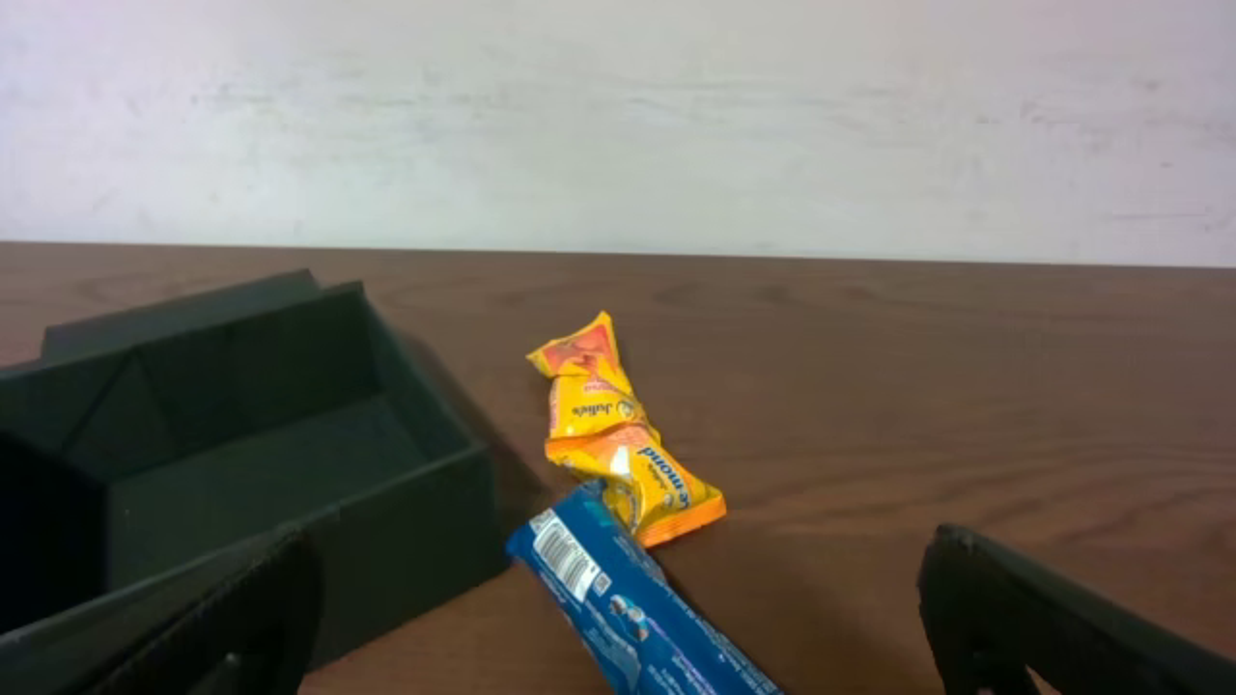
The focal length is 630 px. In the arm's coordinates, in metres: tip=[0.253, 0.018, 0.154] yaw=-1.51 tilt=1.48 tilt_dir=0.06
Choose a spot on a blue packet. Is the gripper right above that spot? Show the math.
Blue packet: at (638, 609)
Where the gripper would land: below the picture
Offset right in the picture ≈ 0.005 m
Offset up in the picture ≈ 0.087 m
Picture right, in the arm's axes = (cos(yaw), sin(yaw)) = (cos(-1.51), sin(-1.51)) = (0.061, -0.998)
Picture up, in the arm's axes = (-sin(yaw), cos(yaw)) = (0.998, 0.061)
Move = offset right × picture right + offset up × picture up = 0.005 × (0.061, -0.998) + 0.087 × (0.998, 0.061) = (0.087, 0.000) m
Goal = tip + move = (0.253, 0.018) + (0.087, 0.000) = (0.340, 0.018) m
Length of the move = √(0.087² + 0.000²) = 0.087 m
Lined up (within 0.02 m)? 0.087 ≥ 0.02, so no
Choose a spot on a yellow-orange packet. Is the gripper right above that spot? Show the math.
Yellow-orange packet: at (617, 435)
Where the gripper would land: below the picture
Offset right in the picture ≈ -0.003 m
Offset up in the picture ≈ 0.193 m
Picture right, in the arm's axes = (cos(yaw), sin(yaw)) = (cos(-1.51), sin(-1.51)) = (0.061, -0.998)
Picture up, in the arm's axes = (-sin(yaw), cos(yaw)) = (0.998, 0.061)
Move = offset right × picture right + offset up × picture up = -0.003 × (0.061, -0.998) + 0.193 × (0.998, 0.061) = (0.192, 0.015) m
Goal = tip + move = (0.253, 0.018) + (0.192, 0.015) = (0.445, 0.033) m
Length of the move = √(0.192² + 0.015²) = 0.193 m
Lined up (within 0.02 m)? 0.193 ≥ 0.02, so no
